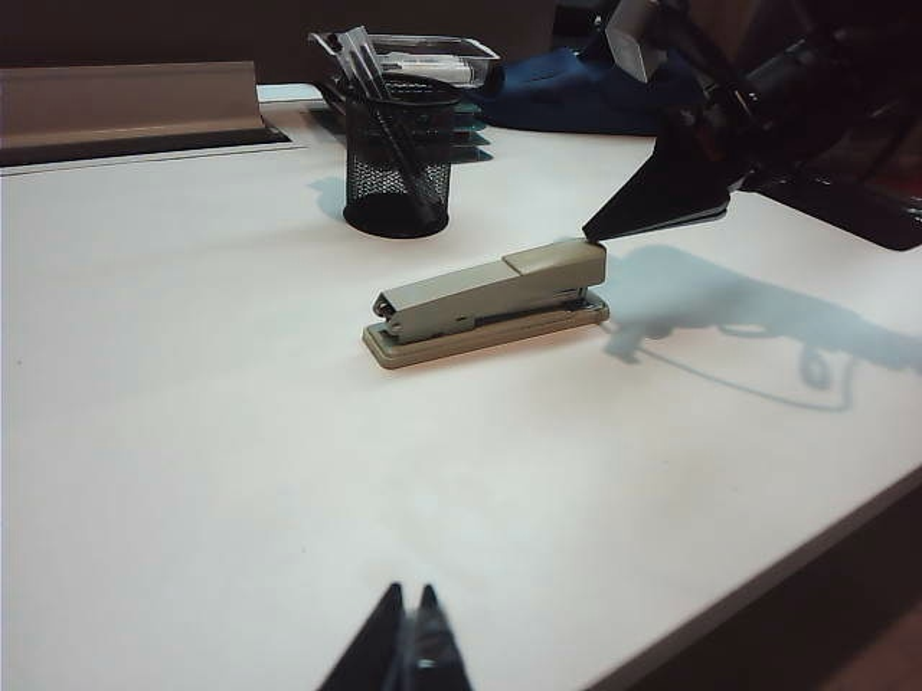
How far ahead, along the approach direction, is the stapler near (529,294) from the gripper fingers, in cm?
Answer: 28.1 cm
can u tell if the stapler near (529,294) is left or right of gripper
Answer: right
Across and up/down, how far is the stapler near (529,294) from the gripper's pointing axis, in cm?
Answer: right by 3.9 cm and down by 7.7 cm
